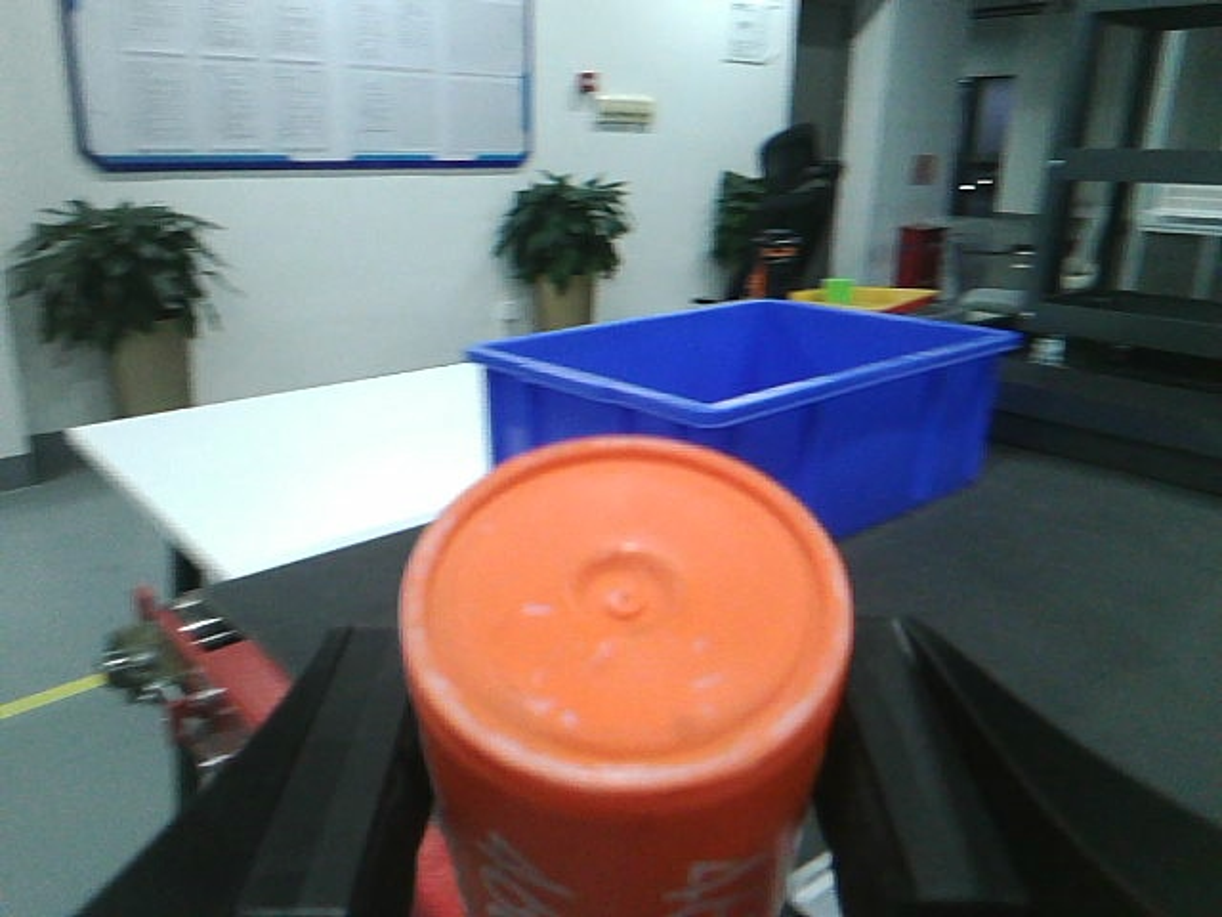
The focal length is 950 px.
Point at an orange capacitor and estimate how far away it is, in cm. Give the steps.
Position in the image: (629, 652)
Endpoints: (405, 677), (846, 677)
Apparent span = 846 - 405 = 441 px
Actual span ≈ 4.2 cm
Distance from the camera = focal length × actual span / apparent span = 950 × 4.2 / 441 = 9.0 cm
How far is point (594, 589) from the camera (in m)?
0.10
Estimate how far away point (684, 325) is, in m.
1.14
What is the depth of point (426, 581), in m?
0.10
